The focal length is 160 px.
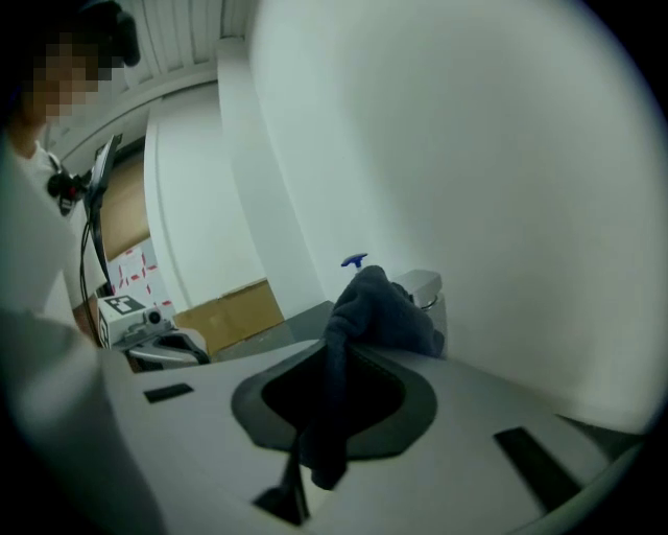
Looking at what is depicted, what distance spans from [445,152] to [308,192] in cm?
40.3

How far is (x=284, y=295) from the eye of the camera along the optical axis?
2.058 feet

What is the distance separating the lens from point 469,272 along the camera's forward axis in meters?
0.149

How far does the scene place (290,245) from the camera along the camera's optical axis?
2.074ft

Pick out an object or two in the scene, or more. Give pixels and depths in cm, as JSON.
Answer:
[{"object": "cloth", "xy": [371, 312], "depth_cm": 10.5}]

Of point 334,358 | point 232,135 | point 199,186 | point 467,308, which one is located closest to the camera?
point 334,358

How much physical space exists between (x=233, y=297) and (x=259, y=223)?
0.524m

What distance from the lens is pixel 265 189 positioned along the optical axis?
0.586 m

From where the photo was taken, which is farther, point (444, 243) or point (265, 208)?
point (265, 208)

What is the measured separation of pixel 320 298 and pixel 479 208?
0.634 metres

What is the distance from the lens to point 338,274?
476mm

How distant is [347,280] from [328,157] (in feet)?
1.036

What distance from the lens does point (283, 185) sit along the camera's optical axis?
613mm

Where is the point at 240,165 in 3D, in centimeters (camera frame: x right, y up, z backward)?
(-40.6, 42.1, -54.0)

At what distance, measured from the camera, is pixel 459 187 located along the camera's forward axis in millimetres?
127

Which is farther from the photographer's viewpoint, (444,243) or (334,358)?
(444,243)

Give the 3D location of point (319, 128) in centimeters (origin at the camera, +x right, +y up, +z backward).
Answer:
(-3.7, 30.0, -27.9)

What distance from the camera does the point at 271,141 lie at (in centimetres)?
57.7
